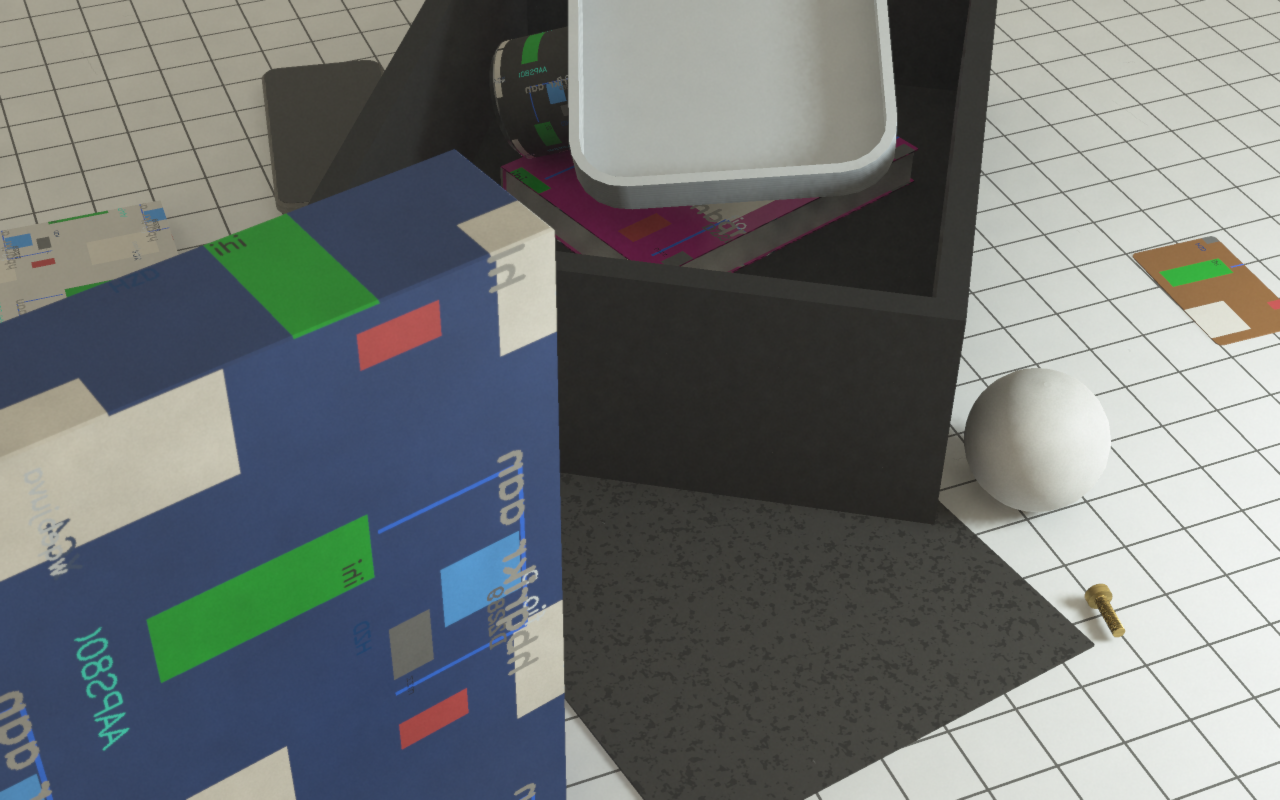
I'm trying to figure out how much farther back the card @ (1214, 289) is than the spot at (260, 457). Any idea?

approximately 483 millimetres

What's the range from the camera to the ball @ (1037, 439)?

approximately 843 millimetres

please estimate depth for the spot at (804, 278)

approximately 1017 millimetres

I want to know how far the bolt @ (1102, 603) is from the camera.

approximately 831 millimetres

